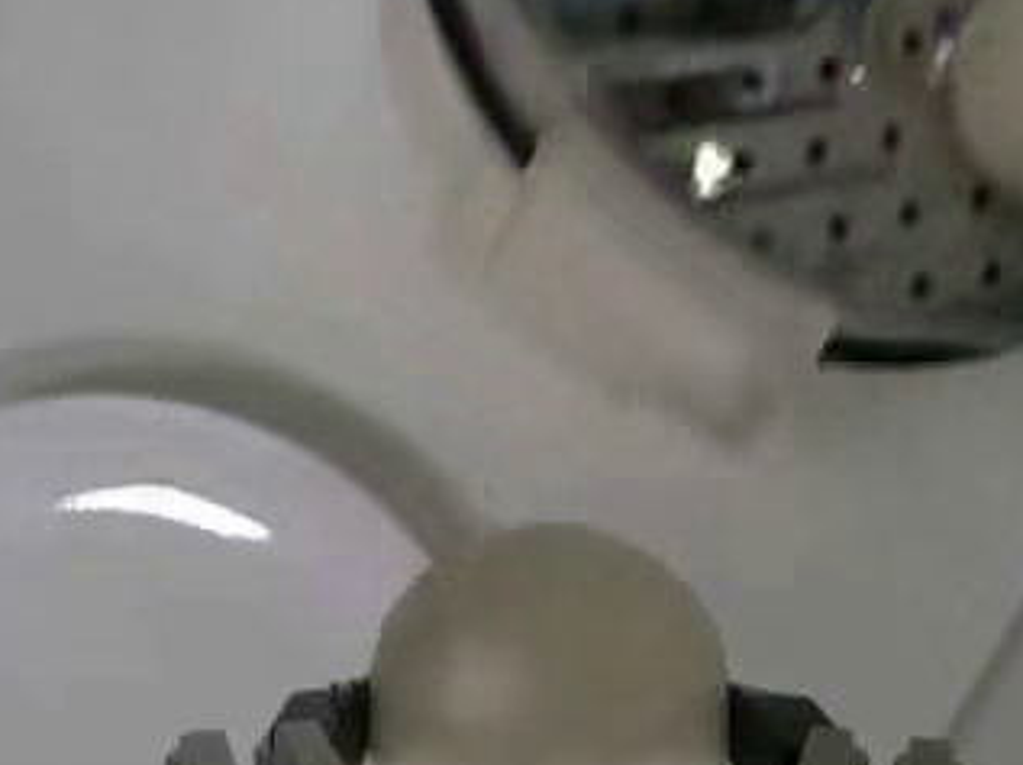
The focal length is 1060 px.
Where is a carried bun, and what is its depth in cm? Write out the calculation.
Position in the image: (553, 666)
Opposite edges: (372, 664), (724, 664)
Apparent size = 724 − 372 = 352 px
Physical size ≈ 7.5 cm
Distance = focal length × physical size / apparent size = 1060 × 7.5 / 352 = 22.6 cm
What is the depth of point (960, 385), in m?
0.480
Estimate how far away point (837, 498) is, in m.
0.472
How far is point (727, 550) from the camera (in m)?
0.463
